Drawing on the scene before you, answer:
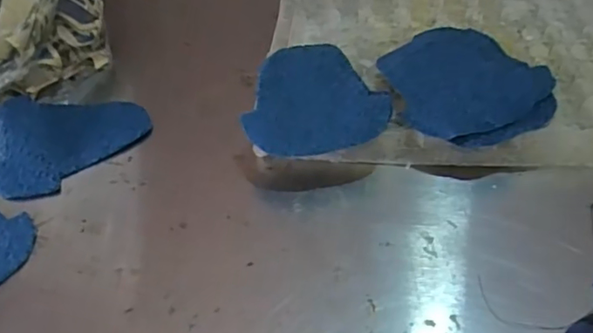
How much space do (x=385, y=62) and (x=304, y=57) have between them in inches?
3.19

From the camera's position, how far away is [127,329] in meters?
0.39

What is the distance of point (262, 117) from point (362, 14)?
24.0 cm

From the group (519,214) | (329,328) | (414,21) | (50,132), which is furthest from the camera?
(414,21)

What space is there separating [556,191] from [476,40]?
193 mm

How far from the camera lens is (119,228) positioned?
1.517 ft

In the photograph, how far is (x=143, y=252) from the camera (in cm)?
44.3

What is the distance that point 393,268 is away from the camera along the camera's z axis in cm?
41.1

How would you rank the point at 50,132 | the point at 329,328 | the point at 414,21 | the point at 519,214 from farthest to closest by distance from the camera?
the point at 414,21
the point at 50,132
the point at 519,214
the point at 329,328

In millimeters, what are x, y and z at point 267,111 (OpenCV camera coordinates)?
(-26, -49, 495)

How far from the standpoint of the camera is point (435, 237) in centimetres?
43.2

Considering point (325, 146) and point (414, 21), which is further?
point (414, 21)

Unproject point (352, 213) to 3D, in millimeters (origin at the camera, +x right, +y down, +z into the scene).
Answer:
(46, 38, 455)

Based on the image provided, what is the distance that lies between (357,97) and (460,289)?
0.19 metres

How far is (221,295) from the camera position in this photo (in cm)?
40.9

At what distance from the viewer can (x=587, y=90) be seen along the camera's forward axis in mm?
514

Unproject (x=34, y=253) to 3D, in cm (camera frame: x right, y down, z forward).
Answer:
(-21.3, 7.0, 45.1)

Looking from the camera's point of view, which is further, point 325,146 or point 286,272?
point 325,146

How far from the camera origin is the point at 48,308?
0.41 metres

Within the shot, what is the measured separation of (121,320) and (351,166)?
232mm

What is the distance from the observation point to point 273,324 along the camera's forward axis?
38.6 cm

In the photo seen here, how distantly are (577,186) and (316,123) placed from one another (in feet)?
0.73

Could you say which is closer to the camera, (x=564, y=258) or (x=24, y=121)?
(x=564, y=258)
